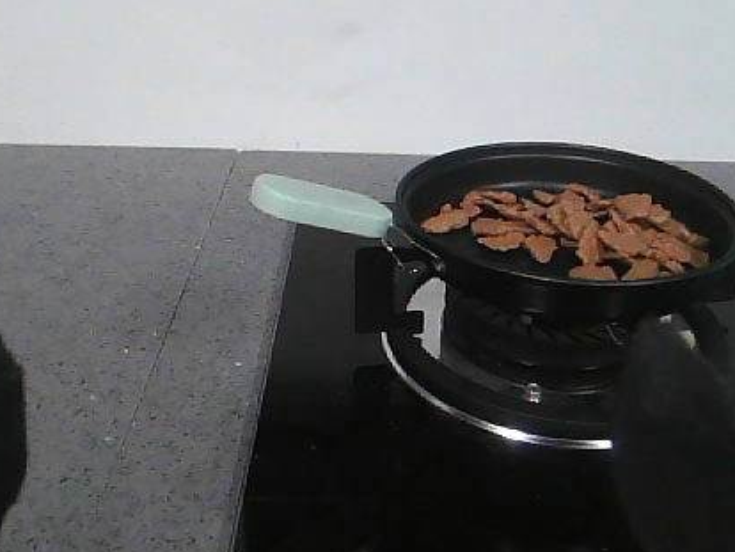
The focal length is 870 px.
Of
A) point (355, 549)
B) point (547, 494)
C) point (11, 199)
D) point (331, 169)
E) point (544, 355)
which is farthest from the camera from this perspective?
point (331, 169)

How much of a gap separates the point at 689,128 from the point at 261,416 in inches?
18.22

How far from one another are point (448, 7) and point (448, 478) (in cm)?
39.9

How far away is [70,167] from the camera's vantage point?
68.0 centimetres

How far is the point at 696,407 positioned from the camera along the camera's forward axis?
9.2 cm

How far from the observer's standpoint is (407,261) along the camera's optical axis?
1.443ft

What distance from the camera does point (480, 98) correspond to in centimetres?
69.7

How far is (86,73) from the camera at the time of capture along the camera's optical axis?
2.258ft

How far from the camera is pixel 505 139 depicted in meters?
0.716

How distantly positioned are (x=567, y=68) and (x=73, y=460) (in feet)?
1.557

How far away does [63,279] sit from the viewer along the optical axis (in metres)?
0.535

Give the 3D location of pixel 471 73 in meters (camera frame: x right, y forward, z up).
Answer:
(0.083, 0.685, 0.161)

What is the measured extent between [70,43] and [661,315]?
1.667 ft

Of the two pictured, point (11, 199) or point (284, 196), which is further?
point (11, 199)

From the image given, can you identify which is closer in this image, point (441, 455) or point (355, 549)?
point (355, 549)

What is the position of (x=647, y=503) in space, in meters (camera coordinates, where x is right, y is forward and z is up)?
(0.031, 0.100, -0.025)

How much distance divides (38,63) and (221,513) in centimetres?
45.7

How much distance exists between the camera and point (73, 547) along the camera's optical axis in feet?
1.171

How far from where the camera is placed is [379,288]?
44.4 centimetres

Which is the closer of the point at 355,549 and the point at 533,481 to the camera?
the point at 355,549

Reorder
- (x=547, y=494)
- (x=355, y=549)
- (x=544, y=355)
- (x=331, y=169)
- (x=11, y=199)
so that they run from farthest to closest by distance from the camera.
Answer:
(x=331, y=169) → (x=11, y=199) → (x=544, y=355) → (x=547, y=494) → (x=355, y=549)

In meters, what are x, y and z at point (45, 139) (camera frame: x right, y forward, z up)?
(-0.270, 0.719, 0.114)

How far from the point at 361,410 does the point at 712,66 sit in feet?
1.432
